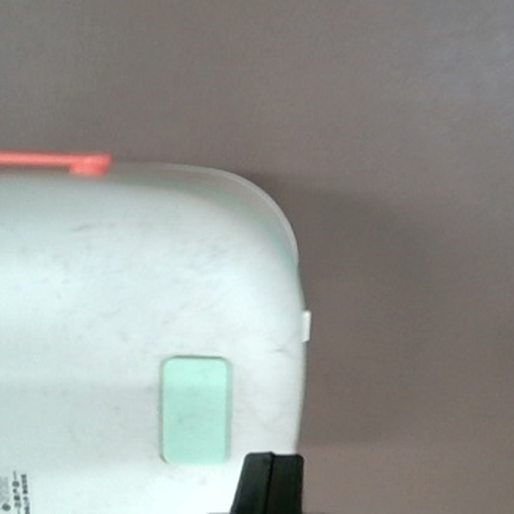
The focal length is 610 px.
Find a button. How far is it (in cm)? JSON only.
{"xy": [195, 409], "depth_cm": 21.7}
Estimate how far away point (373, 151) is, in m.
0.386
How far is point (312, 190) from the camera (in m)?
0.390
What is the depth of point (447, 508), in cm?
44.4
